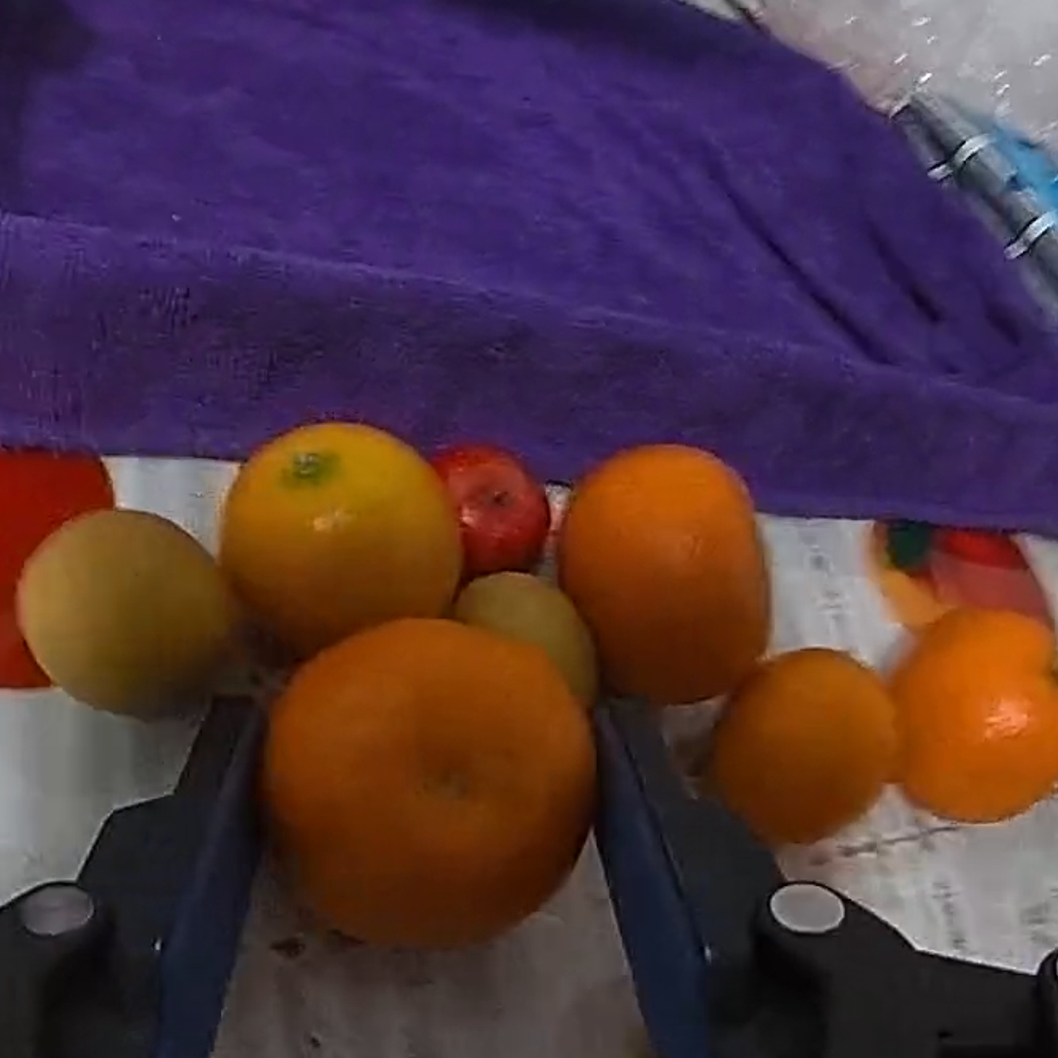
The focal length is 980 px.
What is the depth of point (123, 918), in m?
0.075
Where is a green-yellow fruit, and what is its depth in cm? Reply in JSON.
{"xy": [124, 610], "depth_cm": 11.4}
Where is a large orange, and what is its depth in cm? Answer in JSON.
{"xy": [427, 778], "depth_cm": 9.6}
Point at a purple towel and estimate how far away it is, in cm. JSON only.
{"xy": [318, 201], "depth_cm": 20.7}
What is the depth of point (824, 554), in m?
0.205
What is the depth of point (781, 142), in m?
0.339
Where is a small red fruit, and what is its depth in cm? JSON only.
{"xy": [490, 506], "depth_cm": 15.0}
